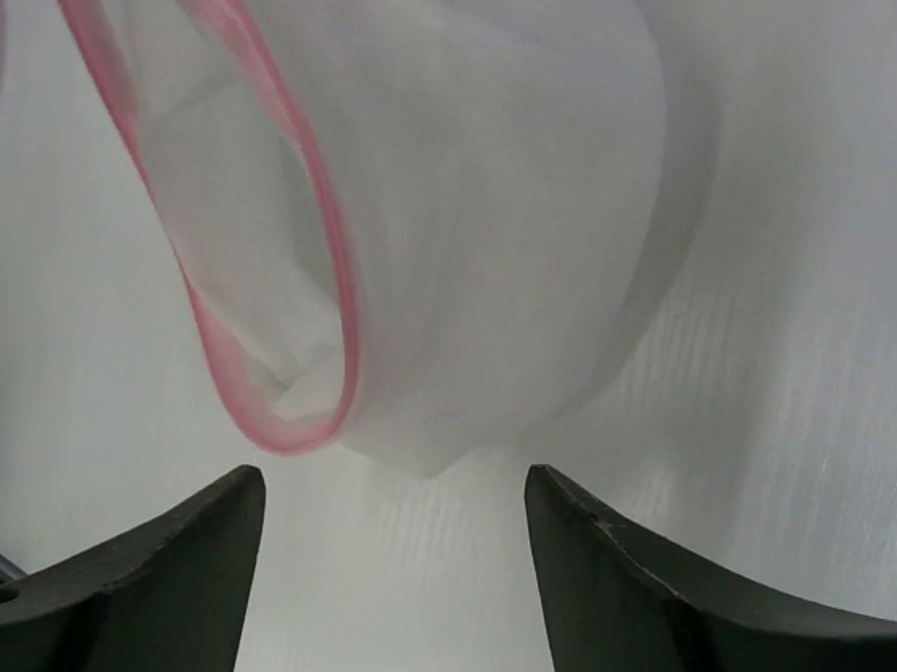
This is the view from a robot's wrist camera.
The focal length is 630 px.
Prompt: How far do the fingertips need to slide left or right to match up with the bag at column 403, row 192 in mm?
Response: 2 mm right

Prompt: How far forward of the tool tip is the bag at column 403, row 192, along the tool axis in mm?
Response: ~125 mm

